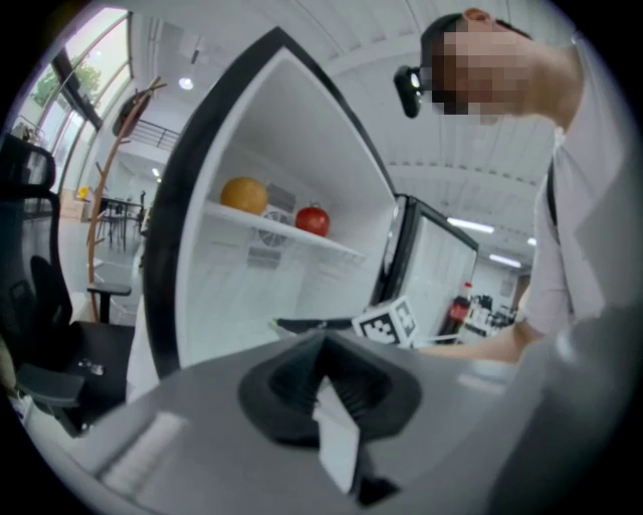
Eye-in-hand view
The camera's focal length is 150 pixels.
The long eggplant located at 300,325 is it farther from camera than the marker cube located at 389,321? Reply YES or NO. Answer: YES
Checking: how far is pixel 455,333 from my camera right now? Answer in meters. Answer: 0.387 m
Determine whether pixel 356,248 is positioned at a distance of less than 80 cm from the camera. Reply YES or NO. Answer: YES
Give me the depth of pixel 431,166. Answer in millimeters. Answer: 1918 mm
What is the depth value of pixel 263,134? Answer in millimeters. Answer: 199 mm
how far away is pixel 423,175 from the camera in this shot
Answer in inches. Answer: 84.1 in
